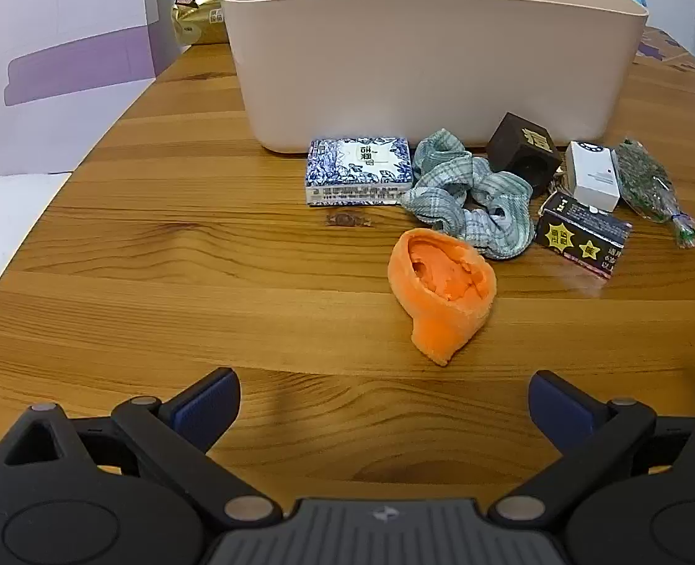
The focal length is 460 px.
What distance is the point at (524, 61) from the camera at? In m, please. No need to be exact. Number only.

0.25

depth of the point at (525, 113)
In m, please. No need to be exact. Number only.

0.28

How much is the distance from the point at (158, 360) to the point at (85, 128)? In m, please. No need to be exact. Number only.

0.71

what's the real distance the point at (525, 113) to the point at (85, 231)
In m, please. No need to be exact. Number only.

0.31

